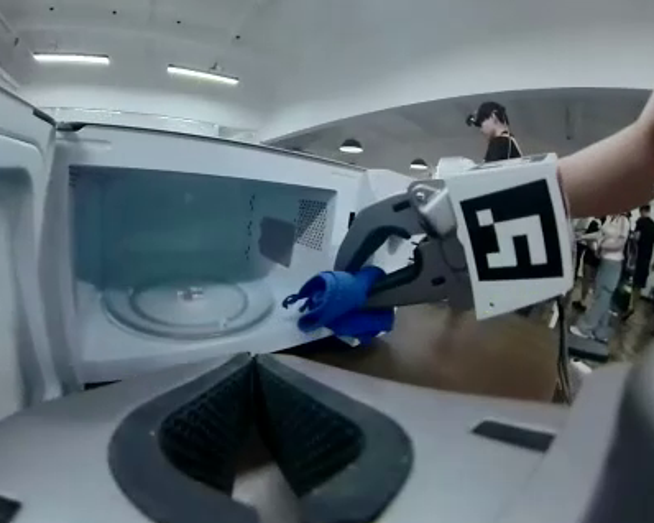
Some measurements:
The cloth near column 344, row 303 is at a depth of 214 mm.
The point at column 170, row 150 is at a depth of 158 mm.
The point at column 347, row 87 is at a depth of 3314 mm.
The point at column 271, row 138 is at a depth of 4930 mm.
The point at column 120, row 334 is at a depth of 202 mm.
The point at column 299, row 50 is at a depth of 3696 mm.
